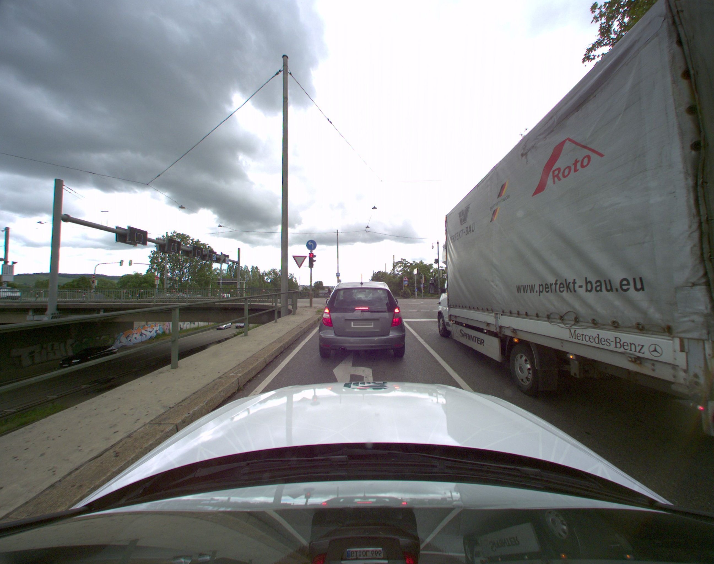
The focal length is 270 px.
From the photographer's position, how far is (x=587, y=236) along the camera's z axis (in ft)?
7.69

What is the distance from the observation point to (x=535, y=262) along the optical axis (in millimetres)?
3058

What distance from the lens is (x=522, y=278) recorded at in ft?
11.0

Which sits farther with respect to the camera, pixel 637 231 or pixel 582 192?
pixel 582 192

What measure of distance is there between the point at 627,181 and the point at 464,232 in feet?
10.2

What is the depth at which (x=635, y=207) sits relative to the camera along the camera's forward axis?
6.23ft

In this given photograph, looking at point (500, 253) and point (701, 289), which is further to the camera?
point (500, 253)

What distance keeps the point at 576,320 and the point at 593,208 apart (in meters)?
0.99

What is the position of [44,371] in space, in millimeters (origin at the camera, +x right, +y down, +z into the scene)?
(-31003, 8795, 26088)

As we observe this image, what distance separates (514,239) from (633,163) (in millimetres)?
1620

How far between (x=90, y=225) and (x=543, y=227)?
26.5m

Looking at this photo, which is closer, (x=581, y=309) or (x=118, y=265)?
(x=581, y=309)

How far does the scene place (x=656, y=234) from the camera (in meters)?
1.79

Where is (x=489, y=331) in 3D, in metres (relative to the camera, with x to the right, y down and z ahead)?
(2.11, 0.84, 4.44)

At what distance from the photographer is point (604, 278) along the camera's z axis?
2195 millimetres

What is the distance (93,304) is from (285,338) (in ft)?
59.9

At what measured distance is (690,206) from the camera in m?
1.59

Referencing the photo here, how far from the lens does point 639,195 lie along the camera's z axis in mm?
1875

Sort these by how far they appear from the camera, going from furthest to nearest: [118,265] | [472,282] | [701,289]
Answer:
[118,265], [472,282], [701,289]

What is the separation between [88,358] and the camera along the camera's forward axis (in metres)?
27.7

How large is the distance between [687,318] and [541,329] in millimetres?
1383

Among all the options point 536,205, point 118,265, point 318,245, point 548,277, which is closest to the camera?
point 548,277

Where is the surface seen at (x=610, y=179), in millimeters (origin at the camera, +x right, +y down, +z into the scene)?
(1944, -781, 2093)
